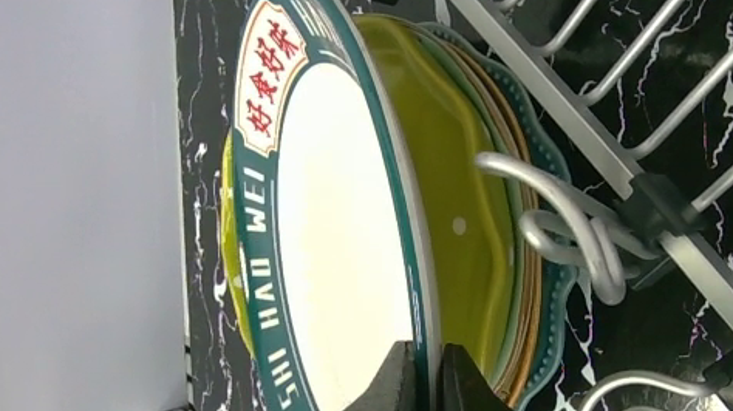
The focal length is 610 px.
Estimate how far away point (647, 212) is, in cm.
15.4
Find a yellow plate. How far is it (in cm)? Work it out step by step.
Location: (467, 215)
Opposite edges: (410, 32), (498, 353)
Size in pixels = √((498 − 410)² + (353 − 32)²) = 333 px
Physical size ≈ 11.7 cm
Depth = focal length × physical size / size in pixels = 610 × 11.7 / 333 = 21.4 cm
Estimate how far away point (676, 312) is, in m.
0.225
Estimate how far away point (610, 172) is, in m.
0.162
